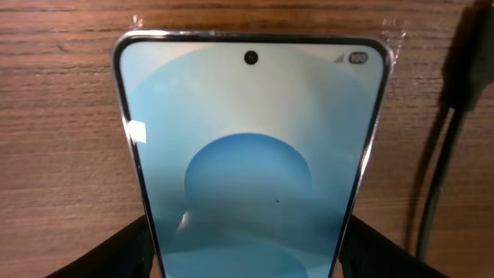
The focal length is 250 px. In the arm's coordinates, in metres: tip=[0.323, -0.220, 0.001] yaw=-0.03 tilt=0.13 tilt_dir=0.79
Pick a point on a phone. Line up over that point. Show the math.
Phone: at (249, 106)
Going straight down, the gripper lands at: (244, 228)
Offset right in the image ≈ 0.001 m
Offset up in the image ≈ 0.049 m
Image right, in the arm's axes = (cos(yaw), sin(yaw)) = (cos(-0.03), sin(-0.03)) = (1.000, -0.030)
Image up, in the arm's axes = (-sin(yaw), cos(yaw)) = (0.030, 1.000)
Move = offset right × image right + offset up × image up = 0.001 × (1.000, -0.030) + 0.049 × (0.030, 1.000) = (0.002, 0.049) m
Goal = tip + move = (0.323, -0.220) + (0.002, 0.049) = (0.325, -0.171) m
Distance to move = √(0.002² + 0.049²) = 0.049 m
Already lined up (within 0.02 m)? 0.049 ≥ 0.02, so no
